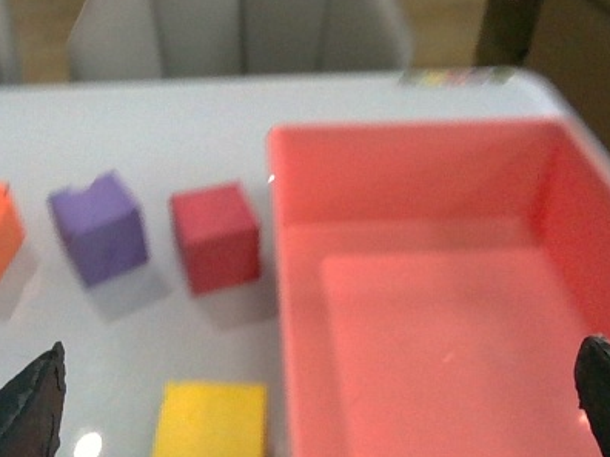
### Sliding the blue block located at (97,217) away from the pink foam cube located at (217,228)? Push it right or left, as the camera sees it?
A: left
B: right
A

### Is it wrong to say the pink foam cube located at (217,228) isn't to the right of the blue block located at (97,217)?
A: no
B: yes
B

